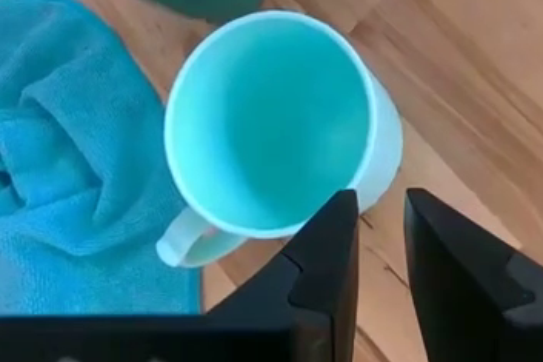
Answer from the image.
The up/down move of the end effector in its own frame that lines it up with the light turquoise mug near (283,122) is 3.9 centimetres down.
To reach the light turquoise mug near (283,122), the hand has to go left.
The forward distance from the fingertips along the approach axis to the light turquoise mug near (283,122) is 15.9 centimetres.
